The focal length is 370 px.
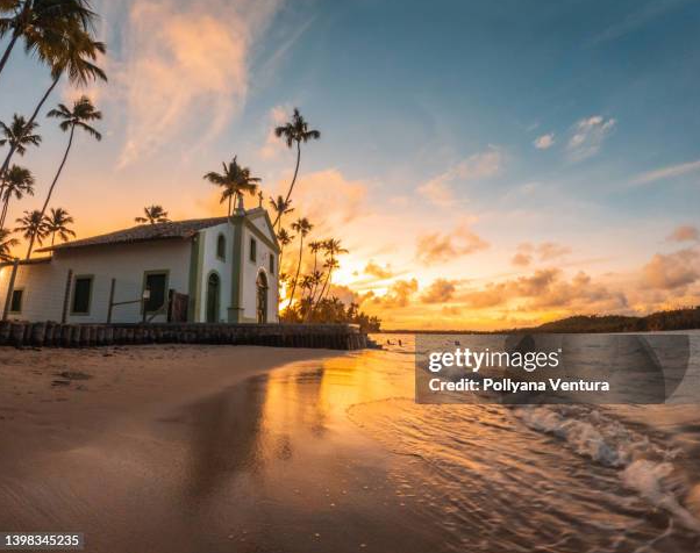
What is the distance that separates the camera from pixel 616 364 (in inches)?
790

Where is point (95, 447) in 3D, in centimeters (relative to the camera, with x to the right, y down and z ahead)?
(-174, 117, 257)

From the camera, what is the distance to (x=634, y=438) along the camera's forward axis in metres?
4.32

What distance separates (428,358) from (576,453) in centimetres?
1529

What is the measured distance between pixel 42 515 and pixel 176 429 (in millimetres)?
1519

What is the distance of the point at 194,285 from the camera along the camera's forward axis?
17174 millimetres

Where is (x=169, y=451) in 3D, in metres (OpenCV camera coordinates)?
(-1.27, 1.22, 2.63)

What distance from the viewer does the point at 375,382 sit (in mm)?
7608

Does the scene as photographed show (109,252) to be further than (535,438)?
Yes

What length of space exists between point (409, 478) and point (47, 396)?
3936 millimetres

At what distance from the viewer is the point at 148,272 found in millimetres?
17881

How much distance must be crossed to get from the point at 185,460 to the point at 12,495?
858mm

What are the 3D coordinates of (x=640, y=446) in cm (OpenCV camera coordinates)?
(307, 180, 396)

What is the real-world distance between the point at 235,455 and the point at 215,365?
6.21 m

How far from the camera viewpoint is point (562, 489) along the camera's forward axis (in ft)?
8.61

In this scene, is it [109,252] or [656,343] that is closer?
[109,252]

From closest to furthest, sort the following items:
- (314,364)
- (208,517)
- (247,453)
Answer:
(208,517) → (247,453) → (314,364)

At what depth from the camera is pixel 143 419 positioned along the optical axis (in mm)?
3390

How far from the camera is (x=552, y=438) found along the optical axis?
419cm

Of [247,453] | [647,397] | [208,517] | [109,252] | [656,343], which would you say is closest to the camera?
[208,517]

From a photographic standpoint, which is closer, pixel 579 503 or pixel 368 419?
pixel 579 503

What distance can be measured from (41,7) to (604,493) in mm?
20631

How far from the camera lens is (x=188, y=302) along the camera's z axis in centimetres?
1707
